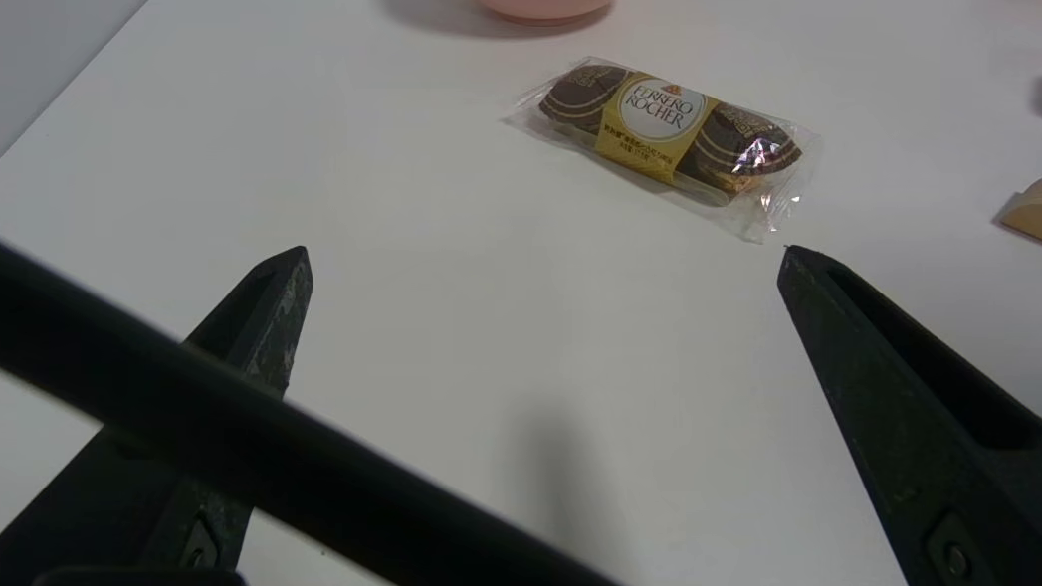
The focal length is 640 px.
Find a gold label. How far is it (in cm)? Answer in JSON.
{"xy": [656, 110], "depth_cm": 27.2}
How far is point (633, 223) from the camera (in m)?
0.264
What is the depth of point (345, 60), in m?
0.375
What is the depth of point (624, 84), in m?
0.282
